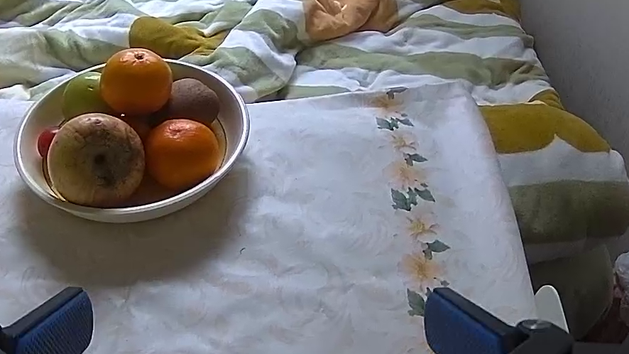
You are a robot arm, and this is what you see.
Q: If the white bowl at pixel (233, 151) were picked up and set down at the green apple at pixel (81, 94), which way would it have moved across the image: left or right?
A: Left
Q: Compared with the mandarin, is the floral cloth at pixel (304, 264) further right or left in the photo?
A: Right
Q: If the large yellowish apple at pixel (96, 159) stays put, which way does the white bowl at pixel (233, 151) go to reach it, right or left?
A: Left
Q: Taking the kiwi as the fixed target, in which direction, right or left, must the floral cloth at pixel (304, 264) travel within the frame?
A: Left
